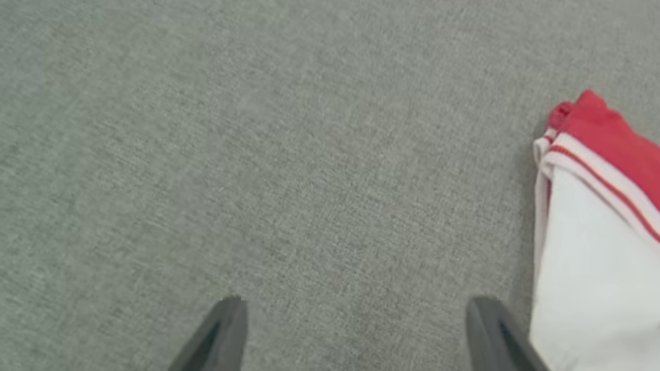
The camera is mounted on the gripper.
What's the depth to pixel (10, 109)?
About 16.5 cm from the camera.
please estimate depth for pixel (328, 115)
18.7 cm.
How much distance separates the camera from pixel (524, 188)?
Somewhere near 18.8 cm.
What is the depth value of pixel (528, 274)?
Estimated at 17.1 cm.
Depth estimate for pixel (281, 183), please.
Close to 16.9 cm.
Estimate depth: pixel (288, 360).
I'd estimate 14.4 cm.
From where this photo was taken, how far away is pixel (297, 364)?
14.4 cm or so.
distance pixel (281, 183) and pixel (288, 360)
I'd say 5.3 cm.
